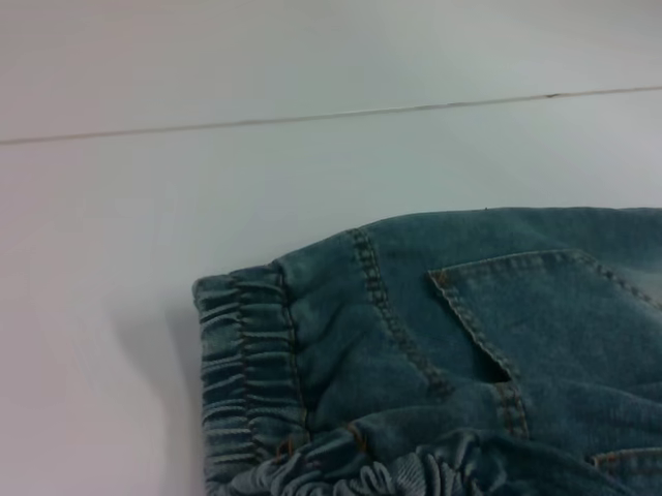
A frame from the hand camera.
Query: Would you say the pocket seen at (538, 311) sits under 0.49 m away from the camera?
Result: yep
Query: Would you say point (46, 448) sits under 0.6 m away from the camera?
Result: yep
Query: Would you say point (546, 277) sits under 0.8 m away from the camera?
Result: yep
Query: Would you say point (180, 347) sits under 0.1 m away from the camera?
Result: nope
